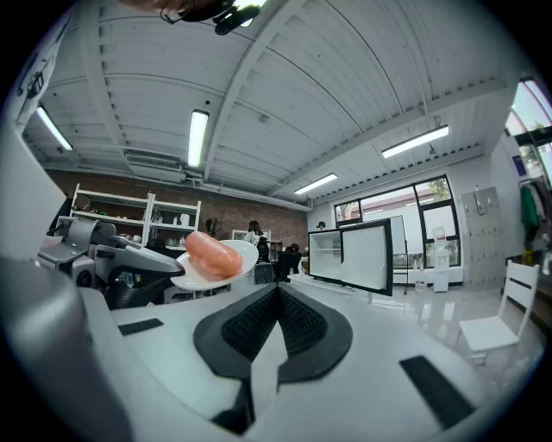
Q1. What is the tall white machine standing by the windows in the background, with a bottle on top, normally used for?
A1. Dispensing drinking water

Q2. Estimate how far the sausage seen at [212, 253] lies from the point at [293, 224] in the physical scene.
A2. 15.7 ft

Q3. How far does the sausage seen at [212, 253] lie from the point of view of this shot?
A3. 0.5 ft

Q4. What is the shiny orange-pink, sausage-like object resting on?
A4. It is resting on a white plate or shallow dish.

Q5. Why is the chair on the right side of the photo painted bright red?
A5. The chair on the right isn't red; it is white.

